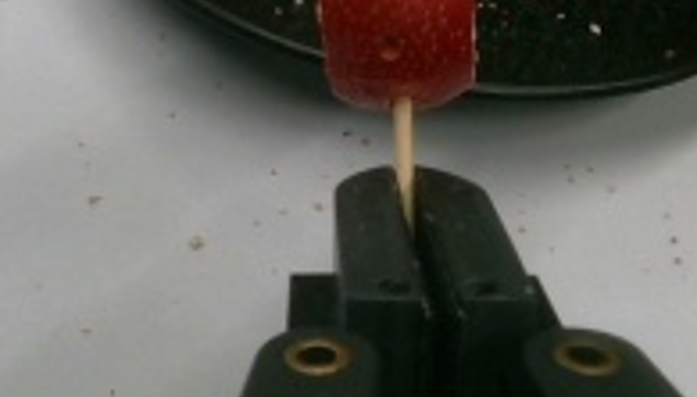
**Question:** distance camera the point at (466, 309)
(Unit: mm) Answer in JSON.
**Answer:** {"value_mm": 76}

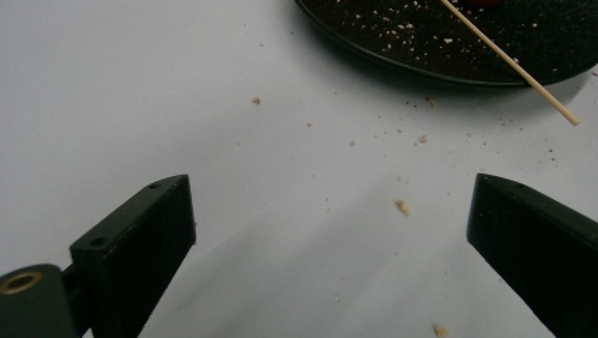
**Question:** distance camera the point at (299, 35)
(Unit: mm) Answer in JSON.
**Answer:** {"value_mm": 198}

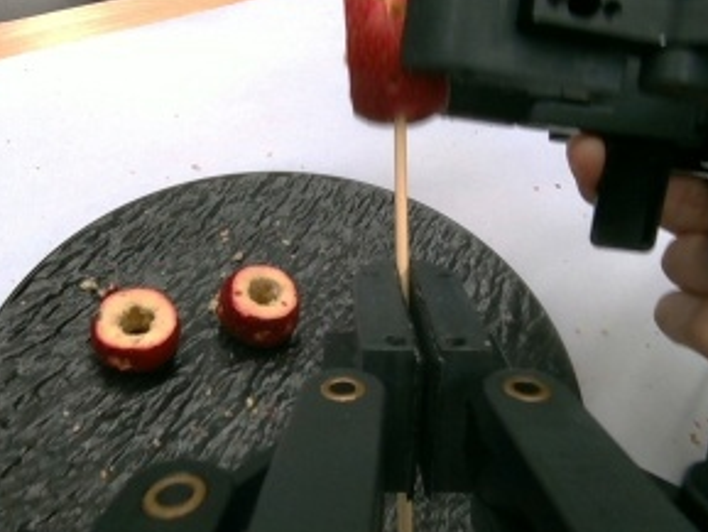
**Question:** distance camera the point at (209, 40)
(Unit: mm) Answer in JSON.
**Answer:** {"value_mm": 386}

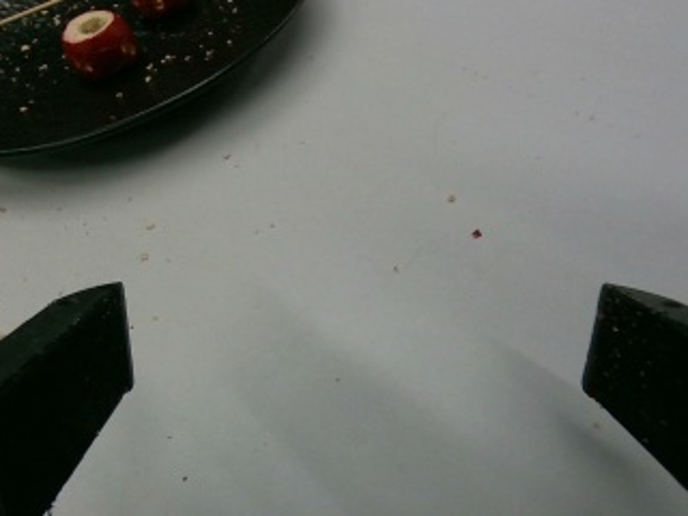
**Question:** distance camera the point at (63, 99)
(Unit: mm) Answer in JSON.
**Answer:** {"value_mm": 196}

